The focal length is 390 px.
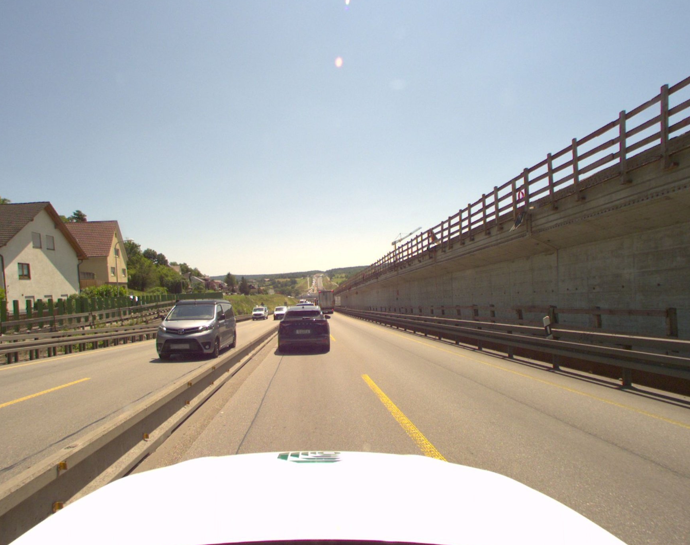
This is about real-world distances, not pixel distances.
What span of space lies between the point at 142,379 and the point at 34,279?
104 ft

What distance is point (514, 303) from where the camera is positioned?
1799 cm

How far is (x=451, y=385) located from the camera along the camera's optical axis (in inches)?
290

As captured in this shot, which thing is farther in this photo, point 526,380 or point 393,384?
point 526,380

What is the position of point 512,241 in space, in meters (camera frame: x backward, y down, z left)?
(-16.25, -1.12, -6.48)

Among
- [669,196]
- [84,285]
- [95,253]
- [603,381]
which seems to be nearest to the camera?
[603,381]

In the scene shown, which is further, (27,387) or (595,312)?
(595,312)

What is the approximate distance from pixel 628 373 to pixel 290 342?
27.6 ft

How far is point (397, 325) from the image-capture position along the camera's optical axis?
2542cm

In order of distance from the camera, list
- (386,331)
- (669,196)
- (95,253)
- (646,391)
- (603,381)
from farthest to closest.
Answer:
1. (95,253)
2. (386,331)
3. (669,196)
4. (603,381)
5. (646,391)

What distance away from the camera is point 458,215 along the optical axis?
2132 cm

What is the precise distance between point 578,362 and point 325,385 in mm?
6730

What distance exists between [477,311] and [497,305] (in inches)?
68.4

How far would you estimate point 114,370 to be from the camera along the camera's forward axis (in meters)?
9.60

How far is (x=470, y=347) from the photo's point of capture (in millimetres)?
13694

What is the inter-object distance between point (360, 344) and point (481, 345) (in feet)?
14.2

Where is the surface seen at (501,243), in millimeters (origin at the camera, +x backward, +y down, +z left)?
(-16997, -1128, -6369)

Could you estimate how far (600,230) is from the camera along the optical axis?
12.6m

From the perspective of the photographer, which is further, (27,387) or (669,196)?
(669,196)

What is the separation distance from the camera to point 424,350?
13.1 metres

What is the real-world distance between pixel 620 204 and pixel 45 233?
40.9m

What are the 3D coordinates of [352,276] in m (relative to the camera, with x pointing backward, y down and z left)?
(-70.39, 0.96, -0.89)

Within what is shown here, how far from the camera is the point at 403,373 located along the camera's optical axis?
8710 millimetres
